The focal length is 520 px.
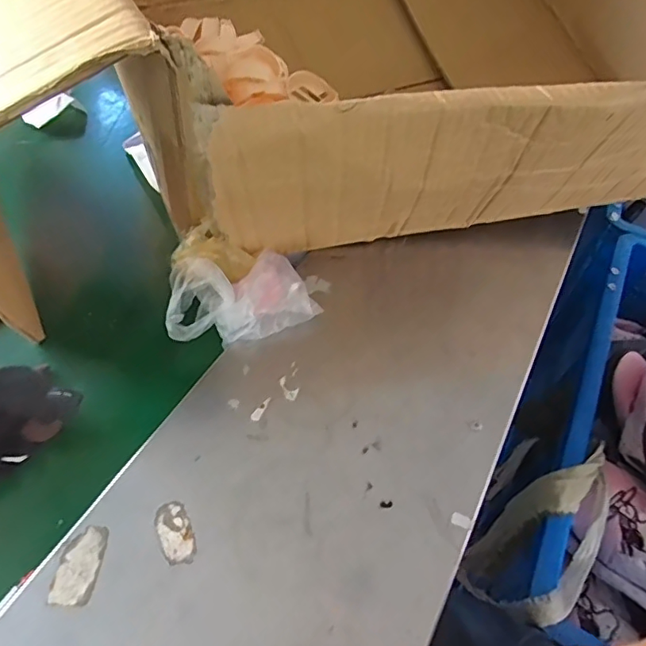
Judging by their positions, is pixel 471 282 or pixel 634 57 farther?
pixel 634 57

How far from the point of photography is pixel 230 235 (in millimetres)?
457

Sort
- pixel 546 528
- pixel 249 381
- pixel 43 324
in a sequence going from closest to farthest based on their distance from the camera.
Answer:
pixel 249 381 < pixel 43 324 < pixel 546 528

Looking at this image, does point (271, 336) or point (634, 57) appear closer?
point (271, 336)

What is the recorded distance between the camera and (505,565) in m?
0.636

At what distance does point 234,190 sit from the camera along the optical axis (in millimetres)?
396

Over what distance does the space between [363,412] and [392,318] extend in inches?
4.32

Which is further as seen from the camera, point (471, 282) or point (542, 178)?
point (471, 282)

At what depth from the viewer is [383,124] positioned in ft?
1.184

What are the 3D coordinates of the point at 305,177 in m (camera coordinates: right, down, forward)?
(-0.013, -0.112, 0.400)

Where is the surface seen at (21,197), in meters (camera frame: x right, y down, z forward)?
(-0.354, -0.148, 0.611)

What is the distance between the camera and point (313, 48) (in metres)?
0.660

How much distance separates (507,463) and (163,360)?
522 mm

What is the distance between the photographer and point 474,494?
0.390 m

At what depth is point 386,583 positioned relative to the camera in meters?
0.345

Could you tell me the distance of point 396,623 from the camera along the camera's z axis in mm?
329

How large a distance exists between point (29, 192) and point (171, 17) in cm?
27.6

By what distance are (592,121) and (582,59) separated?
37.1 centimetres

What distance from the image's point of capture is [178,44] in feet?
1.063

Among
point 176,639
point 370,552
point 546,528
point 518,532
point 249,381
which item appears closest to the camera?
point 176,639

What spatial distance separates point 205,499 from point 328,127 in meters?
0.275

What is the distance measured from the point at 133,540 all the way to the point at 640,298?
953mm

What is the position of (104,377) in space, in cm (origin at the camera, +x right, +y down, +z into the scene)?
(-19.9, 5.0, 47.4)
